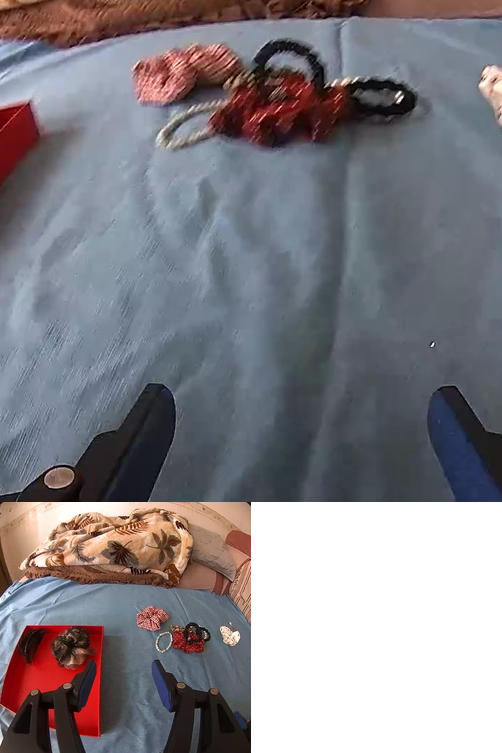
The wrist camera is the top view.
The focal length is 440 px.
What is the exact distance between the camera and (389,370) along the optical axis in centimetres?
16.2

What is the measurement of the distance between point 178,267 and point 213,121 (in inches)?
4.99

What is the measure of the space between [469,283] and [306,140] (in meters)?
0.153

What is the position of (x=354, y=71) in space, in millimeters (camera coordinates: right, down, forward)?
(91, -165, 363)

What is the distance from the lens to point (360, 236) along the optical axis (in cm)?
22.0

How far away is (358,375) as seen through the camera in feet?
0.536

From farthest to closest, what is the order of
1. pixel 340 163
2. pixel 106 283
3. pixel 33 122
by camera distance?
1. pixel 33 122
2. pixel 340 163
3. pixel 106 283

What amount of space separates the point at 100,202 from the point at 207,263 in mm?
100

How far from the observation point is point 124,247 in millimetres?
236

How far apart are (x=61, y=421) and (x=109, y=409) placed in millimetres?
24

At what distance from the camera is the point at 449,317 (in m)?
0.176

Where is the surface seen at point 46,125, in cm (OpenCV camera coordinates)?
(-19.7, -12.1, 37.0)

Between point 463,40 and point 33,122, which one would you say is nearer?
point 33,122

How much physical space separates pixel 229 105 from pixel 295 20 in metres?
0.285

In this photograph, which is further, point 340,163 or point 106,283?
point 340,163

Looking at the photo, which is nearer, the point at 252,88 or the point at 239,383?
the point at 239,383

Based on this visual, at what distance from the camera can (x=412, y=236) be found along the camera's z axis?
215mm

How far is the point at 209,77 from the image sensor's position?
35.3 centimetres

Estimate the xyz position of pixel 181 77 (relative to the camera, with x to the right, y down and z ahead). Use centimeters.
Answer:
(-5.9, -14.3, 33.6)

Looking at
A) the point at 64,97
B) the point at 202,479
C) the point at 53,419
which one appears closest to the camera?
the point at 202,479

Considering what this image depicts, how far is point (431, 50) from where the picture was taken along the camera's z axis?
0.394 metres

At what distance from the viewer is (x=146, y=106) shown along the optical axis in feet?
1.184

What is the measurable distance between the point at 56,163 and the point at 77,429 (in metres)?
0.229
